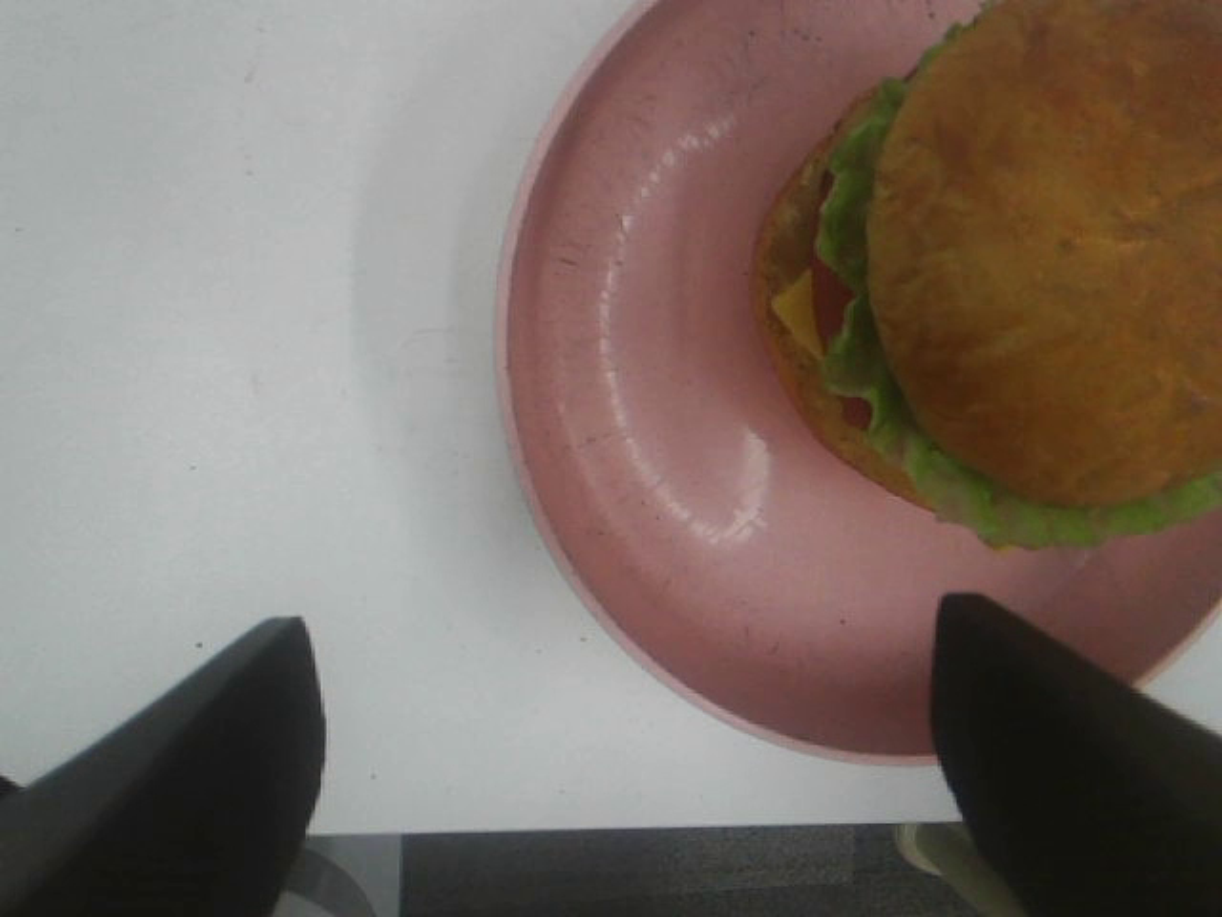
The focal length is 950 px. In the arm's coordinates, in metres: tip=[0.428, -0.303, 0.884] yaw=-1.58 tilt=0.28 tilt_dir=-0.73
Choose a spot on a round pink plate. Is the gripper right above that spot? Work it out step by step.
Round pink plate: pixel (650, 480)
Spot straight below the gripper: (510, 474)
Error right in the image ≈ 0.038 m
Error up in the image ≈ -0.005 m
Image right, in the arm's axes = (cos(yaw), sin(yaw)) = (cos(-1.58), sin(-1.58)) = (-0.009, -1.000)
Image up, in the arm's axes = (-sin(yaw), cos(yaw)) = (1.000, -0.009)
Move = error right × image right + error up × image up = 0.038 × (-0.009, -1.000) + (-0.005) × (1.000, -0.009) = (-0.005, -0.038) m
New position = tip + move = (0.428, -0.303) + (-0.005, -0.038) = (0.423, -0.341) m
Length of the move = √((-0.005)² + (-0.038)²) = 0.038 m
Lined up (within 0.02 m)? 0.038 ≥ 0.02, so no
